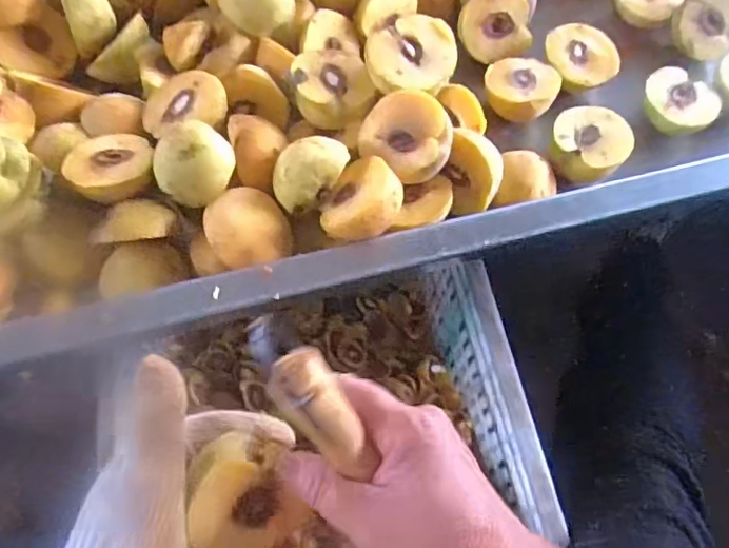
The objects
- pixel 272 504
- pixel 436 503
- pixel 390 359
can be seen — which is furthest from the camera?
pixel 390 359

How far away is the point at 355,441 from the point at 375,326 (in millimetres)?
472

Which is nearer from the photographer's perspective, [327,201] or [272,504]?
[272,504]

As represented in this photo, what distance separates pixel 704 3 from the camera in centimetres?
51.6

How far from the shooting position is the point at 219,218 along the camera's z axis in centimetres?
38.5

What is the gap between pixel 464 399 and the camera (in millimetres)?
649

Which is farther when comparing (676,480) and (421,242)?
(676,480)

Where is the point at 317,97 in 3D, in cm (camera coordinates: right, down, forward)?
(-3.2, -12.1, 42.2)

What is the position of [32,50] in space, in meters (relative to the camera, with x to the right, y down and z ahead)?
(-0.256, -0.173, 0.475)

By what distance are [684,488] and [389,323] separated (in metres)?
0.349

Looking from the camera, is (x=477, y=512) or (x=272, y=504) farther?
(x=272, y=504)

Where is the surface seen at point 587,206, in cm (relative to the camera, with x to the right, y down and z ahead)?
(15.0, -4.6, 41.5)

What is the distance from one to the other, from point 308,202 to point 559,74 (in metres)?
0.241

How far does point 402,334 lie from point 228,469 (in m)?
0.474

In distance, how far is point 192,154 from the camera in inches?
14.92

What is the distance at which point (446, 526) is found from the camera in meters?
0.255

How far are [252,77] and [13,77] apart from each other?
0.172m

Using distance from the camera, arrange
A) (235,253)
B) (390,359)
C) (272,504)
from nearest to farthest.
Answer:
(272,504), (235,253), (390,359)

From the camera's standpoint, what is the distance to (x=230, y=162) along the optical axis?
39.0 cm

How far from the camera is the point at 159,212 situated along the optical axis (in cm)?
39.2

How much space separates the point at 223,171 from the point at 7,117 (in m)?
0.166

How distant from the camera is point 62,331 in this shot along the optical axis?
34.8 centimetres

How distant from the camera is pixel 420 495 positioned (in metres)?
0.257
